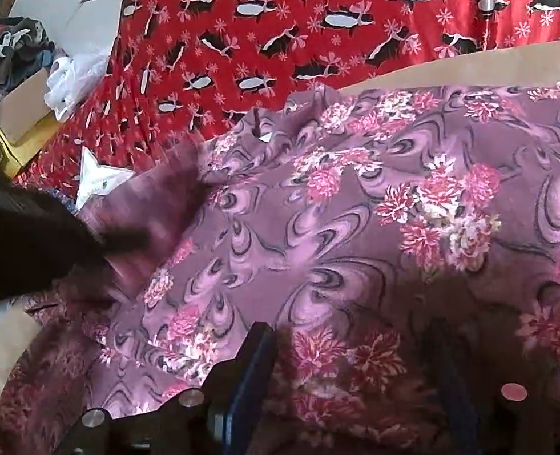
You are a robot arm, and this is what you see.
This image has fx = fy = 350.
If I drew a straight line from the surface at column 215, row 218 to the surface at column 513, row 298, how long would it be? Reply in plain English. The distance is about 17.5 cm.
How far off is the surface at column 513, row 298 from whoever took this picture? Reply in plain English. Depth: 9.3 cm.
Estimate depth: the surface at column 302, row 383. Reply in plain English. It's 11.4 cm away.
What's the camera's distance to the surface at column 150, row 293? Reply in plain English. About 20.3 cm.
